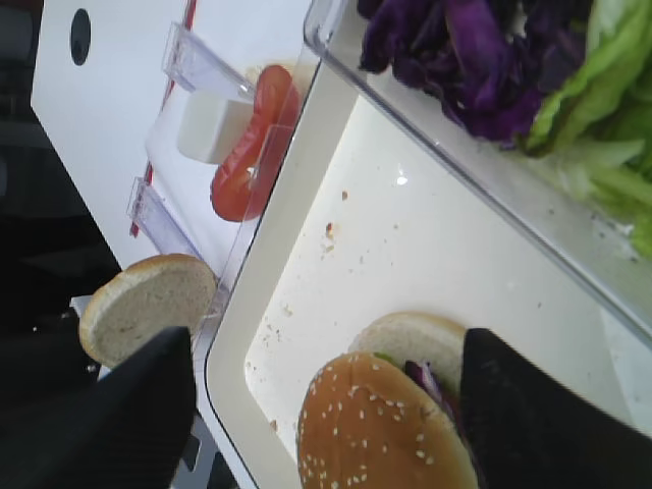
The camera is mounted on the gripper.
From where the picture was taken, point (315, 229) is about 28 centimetres away.
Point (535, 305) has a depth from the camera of 19 centimetres.
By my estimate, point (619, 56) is 13 centimetres from the camera.
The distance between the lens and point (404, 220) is 24 centimetres.
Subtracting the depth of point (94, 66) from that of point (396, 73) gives -30 centimetres.
